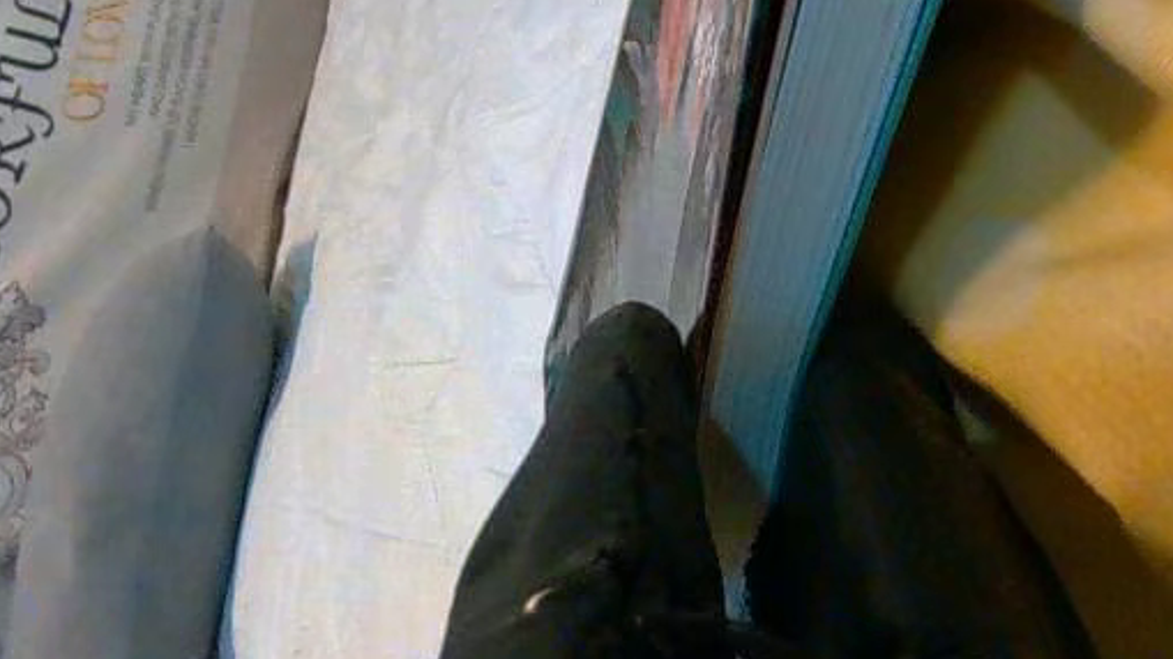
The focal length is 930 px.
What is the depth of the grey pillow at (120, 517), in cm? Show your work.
True size ≈ 14.4 cm
Edge pixels: (34, 499), (232, 541)
Size in pixels = √((232 − 34)² + (541 − 499)²) = 202 px
Depth = focal length × true size / size in pixels = 930 × 14.4 / 202 = 66.3 cm
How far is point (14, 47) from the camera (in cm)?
95.7
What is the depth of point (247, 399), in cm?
72.8
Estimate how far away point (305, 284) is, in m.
0.728
